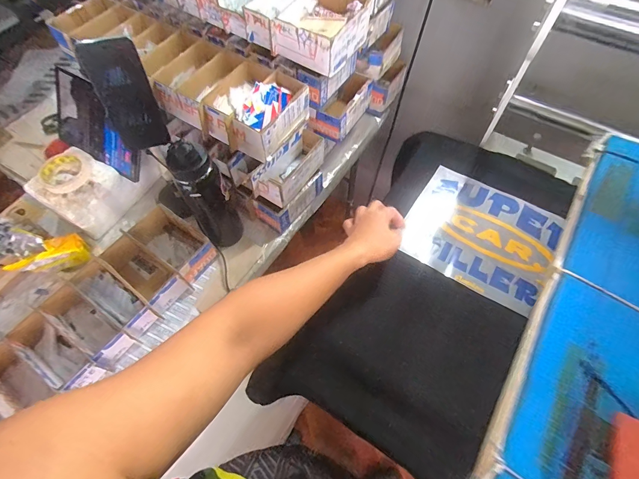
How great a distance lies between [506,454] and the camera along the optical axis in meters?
0.352

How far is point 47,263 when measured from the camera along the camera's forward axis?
0.691 m

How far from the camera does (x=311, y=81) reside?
69.1cm

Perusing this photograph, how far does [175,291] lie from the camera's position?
698 mm

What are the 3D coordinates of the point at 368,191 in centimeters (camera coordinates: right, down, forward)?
(17.0, -16.6, 118.2)

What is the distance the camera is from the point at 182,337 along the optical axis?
33.0 centimetres

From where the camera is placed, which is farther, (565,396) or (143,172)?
(143,172)

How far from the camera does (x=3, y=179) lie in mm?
1890

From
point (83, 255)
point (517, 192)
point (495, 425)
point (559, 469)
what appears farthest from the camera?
point (83, 255)

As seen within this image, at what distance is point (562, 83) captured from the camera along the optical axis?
78.1 cm

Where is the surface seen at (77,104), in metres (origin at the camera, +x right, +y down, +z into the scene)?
(-0.549, -0.307, 0.774)

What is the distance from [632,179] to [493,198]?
197 mm

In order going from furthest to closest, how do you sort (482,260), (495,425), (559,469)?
1. (482,260)
2. (495,425)
3. (559,469)

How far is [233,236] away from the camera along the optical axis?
0.772 m

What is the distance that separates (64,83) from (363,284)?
0.750 metres

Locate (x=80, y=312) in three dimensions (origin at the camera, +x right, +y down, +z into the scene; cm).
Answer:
(-47.5, 14.4, 67.8)

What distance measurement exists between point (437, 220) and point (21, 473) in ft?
2.032

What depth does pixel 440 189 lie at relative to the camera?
67.2 centimetres

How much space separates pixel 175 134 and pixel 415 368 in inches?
27.71

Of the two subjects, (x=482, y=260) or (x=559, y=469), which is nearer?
(x=559, y=469)

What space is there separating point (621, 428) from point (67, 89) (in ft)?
3.518

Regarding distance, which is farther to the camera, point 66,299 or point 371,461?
point 371,461

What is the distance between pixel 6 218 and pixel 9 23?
0.892m
